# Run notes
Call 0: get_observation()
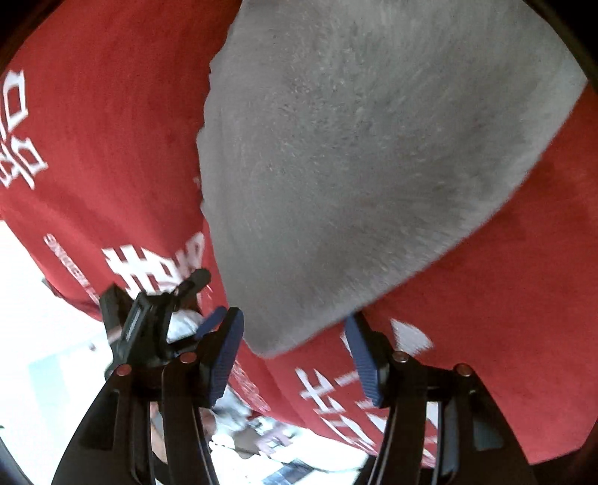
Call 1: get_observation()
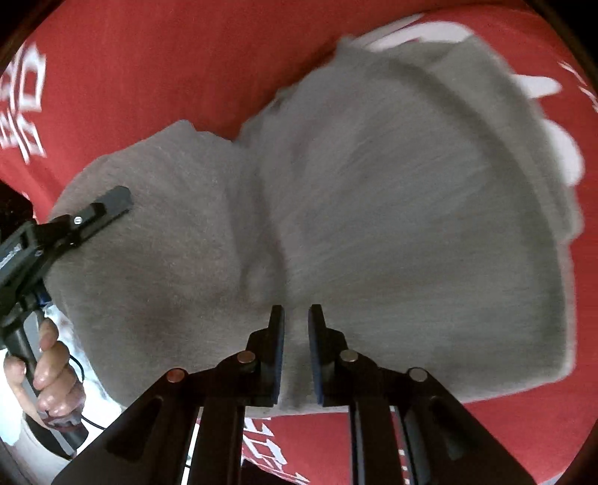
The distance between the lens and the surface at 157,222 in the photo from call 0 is 0.42 m.
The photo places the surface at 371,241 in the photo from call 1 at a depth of 0.15 m.
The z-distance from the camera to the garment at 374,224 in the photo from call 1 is 0.15 m.
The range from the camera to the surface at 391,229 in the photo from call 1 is 0.14 m.
